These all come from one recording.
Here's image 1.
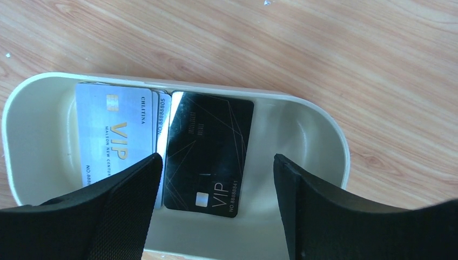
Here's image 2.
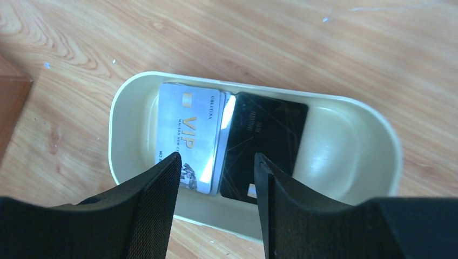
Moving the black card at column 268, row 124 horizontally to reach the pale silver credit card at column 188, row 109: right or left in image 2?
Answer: left
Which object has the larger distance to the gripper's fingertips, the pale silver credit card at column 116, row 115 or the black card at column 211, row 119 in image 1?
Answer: pale silver credit card
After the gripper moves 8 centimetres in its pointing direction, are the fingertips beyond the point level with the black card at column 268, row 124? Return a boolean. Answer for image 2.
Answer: True
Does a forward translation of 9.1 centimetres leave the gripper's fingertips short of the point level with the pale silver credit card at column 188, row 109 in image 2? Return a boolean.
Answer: False
